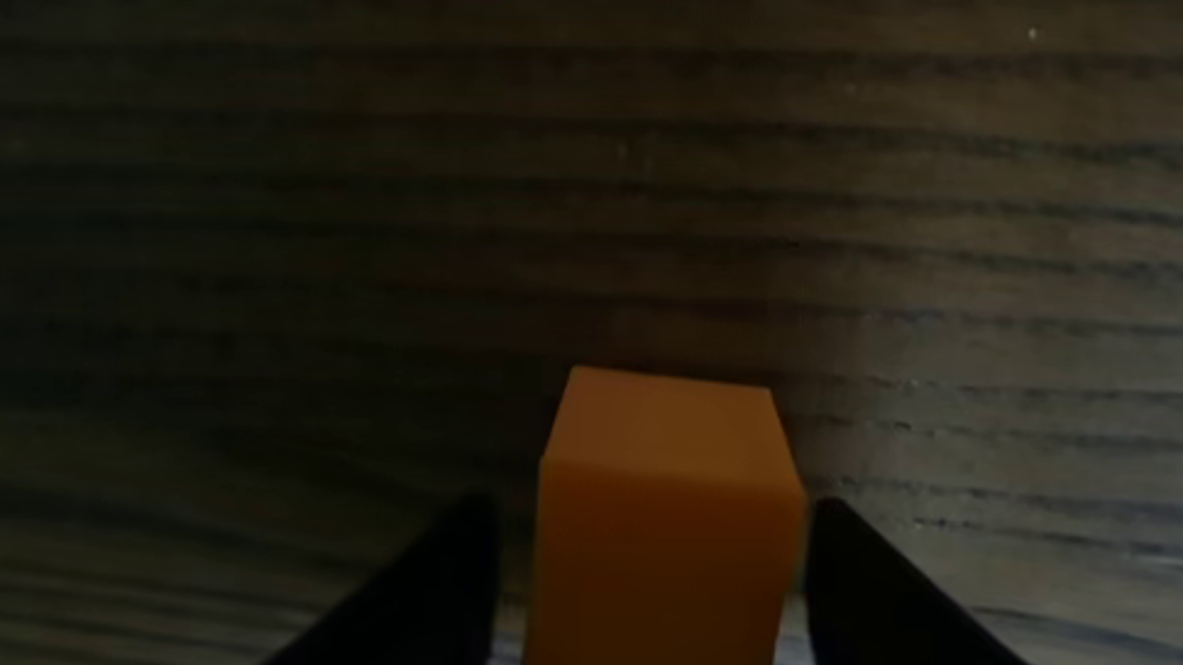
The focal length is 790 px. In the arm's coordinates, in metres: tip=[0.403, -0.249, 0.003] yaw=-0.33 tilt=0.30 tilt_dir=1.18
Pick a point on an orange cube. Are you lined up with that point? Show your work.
Orange cube: pixel (661, 553)
Spot straight below the gripper: (646, 542)
Error right in the picture ≈ 0.002 m
Error up in the picture ≈ 0.007 m
Picture right, in the arm's axes = (cos(yaw), sin(yaw)) = (cos(-0.33), sin(-0.33)) = (0.946, -0.324)
Picture up, in the arm's axes = (-sin(yaw), cos(yaw)) = (0.324, 0.946)
Move = error right × picture right + error up × picture up = 0.002 × (0.946, -0.324) + 0.007 × (0.324, 0.946) = (0.004, 0.006) m
Goal = tip + move = (0.403, -0.249) + (0.004, 0.006) = (0.407, -0.243) m
Distance to move = √(0.004² + 0.006²) = 0.007 m
Lined up (within 0.02 m)? 0.007 < 0.02, so yes
